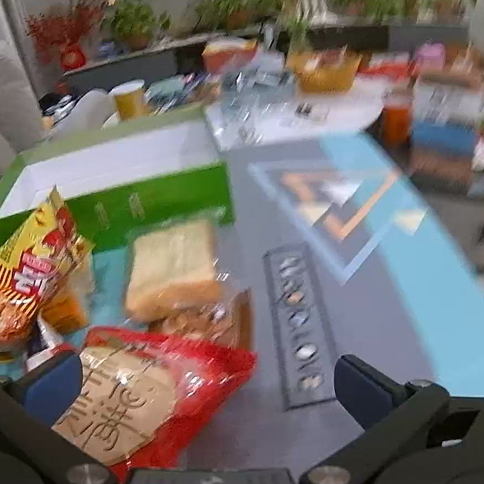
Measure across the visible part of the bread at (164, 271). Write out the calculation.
Physical size ≈ 6.2 cm
Opposite edges: (128, 283), (214, 257)
Size in pixels = √((214 - 128)² + (283 - 257)²) = 90 px
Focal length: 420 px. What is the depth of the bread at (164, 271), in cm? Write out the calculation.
Depth = focal length × physical size / size in pixels = 420 × 6.2 / 90 = 28.9 cm
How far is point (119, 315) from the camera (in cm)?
30.0
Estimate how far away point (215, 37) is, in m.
1.98
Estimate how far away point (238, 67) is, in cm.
90.5
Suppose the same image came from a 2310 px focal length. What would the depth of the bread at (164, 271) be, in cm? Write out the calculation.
Depth = focal length × physical size / size in pixels = 2310 × 6.2 / 90 = 159.1 cm
